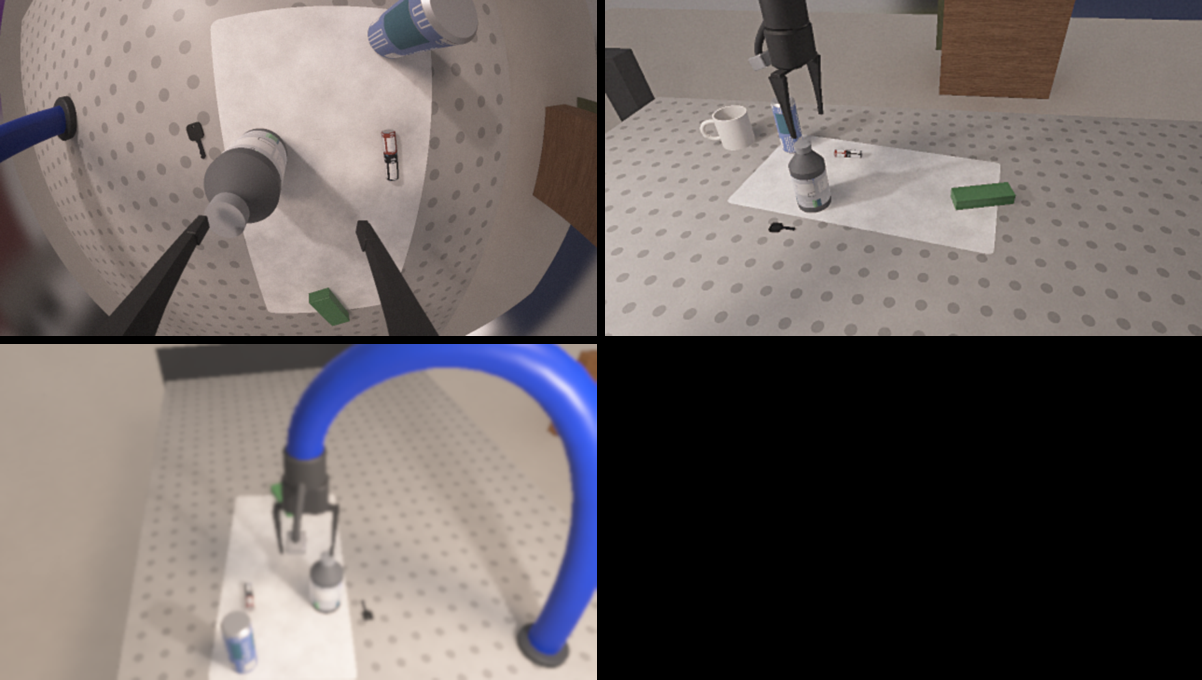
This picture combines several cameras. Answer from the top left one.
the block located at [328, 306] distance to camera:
35 centimeters
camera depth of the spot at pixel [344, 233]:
31 centimeters
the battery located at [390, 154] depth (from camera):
25 centimeters
